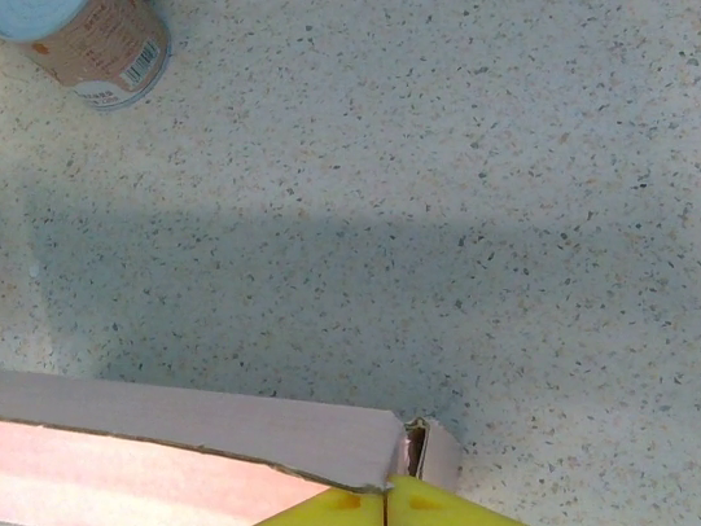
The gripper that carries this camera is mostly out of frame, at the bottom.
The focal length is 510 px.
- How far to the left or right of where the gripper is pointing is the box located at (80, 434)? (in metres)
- 0.065 metres to the left, approximately.
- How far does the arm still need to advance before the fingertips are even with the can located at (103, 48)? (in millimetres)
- 247 millimetres or so.
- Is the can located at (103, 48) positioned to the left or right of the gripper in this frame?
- Going by the photo, left.
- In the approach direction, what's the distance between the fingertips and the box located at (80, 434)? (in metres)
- Around 0.016 metres to go.
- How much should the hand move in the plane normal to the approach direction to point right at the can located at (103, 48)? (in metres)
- Move 0.157 metres to the left and 0.082 metres up.
